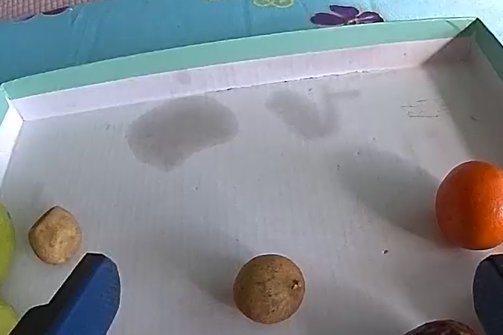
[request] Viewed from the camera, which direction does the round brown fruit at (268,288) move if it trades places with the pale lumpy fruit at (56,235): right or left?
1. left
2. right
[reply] 1. left
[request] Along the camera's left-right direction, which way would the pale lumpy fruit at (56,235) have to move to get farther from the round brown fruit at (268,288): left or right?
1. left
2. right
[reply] 1. left
